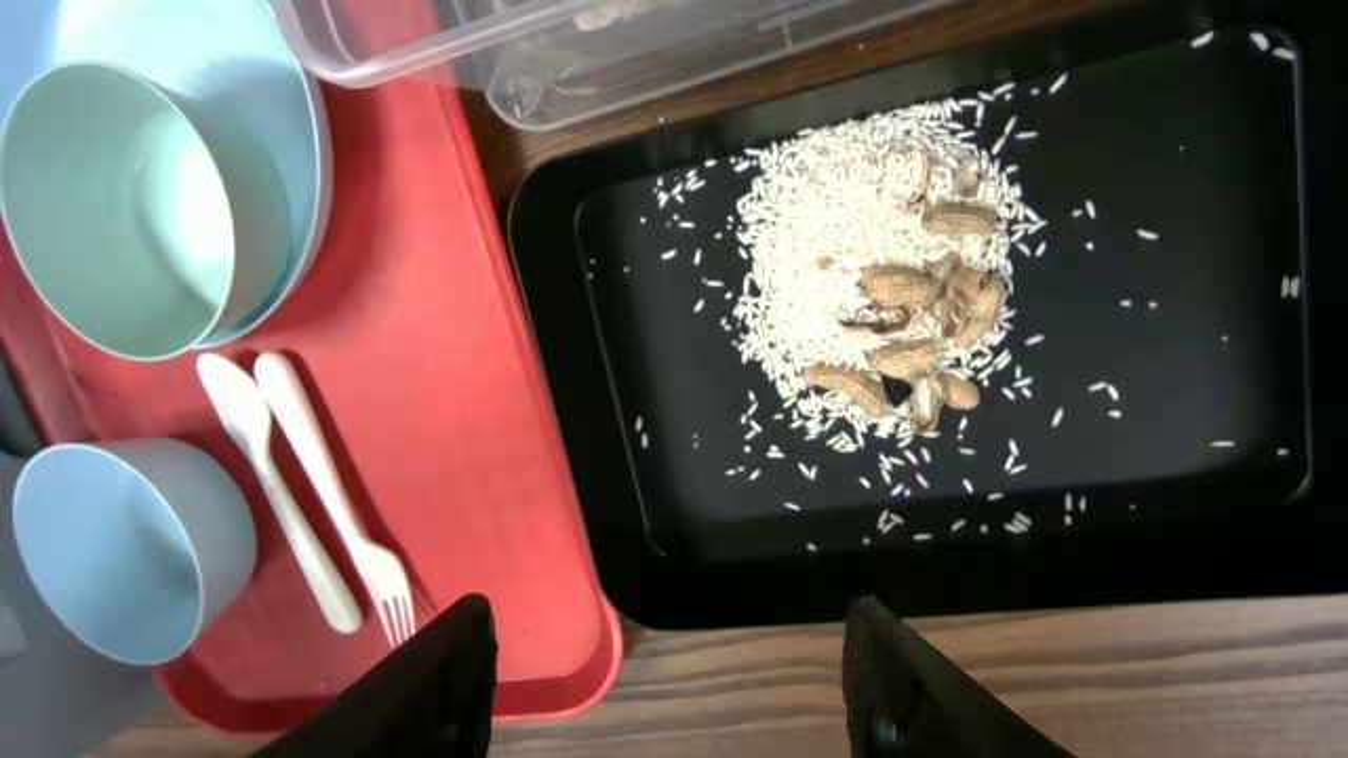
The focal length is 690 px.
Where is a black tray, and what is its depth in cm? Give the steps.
Location: (1210, 523)
Opposite edges: (922, 62), (954, 611)
Size in the image = √((954 − 922)² + (611 − 62)²) = 550 px
Real size ≈ 19.6 cm
Depth = focal length × real size / size in the image = 690 × 19.6 / 550 = 24.6 cm
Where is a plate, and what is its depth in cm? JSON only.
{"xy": [203, 45], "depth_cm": 29.6}
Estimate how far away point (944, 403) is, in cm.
25.9
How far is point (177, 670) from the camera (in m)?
0.397
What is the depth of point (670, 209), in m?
0.269
